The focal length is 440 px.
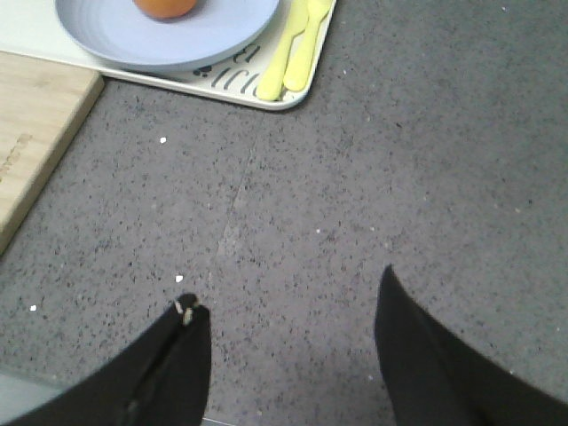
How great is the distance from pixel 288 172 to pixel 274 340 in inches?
5.42

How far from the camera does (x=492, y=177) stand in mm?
370

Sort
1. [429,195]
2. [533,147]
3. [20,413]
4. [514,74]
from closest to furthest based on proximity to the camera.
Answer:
[20,413] → [429,195] → [533,147] → [514,74]

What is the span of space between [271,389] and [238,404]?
23 mm

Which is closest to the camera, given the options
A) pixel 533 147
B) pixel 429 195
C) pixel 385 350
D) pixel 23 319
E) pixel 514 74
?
pixel 385 350

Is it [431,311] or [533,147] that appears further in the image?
[533,147]

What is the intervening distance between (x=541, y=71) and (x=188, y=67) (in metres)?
0.340

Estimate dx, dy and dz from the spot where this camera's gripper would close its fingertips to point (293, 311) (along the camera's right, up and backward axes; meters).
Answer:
(0.006, -0.045, -0.195)

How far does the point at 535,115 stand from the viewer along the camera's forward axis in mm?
403

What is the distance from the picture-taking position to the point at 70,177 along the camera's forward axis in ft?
1.202

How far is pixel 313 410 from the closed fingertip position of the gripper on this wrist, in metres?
0.193

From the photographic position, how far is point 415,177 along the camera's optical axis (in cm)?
36.9

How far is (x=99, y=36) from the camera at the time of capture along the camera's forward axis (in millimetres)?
448

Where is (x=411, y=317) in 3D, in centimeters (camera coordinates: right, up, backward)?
(2.8, -2.4, -9.4)

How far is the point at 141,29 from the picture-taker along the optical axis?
1.489 feet

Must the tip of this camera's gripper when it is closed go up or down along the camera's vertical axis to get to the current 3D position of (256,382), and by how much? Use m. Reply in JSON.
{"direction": "down", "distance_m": 0.086}

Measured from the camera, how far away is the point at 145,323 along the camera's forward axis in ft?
1.005

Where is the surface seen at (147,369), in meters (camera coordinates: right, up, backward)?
(-0.023, -0.029, -0.077)

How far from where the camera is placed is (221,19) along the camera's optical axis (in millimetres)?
461

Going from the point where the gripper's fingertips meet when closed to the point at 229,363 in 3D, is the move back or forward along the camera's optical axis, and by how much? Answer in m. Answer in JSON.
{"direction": "forward", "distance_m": 0.177}

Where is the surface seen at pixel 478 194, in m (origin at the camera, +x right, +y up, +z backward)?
(0.162, 0.006, -0.361)

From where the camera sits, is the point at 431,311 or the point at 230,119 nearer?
the point at 431,311

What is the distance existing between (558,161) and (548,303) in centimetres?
13.1

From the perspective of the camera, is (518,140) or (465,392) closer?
(465,392)

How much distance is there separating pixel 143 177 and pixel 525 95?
35.7 centimetres

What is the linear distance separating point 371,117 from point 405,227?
0.369 feet

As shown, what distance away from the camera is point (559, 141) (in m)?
0.389
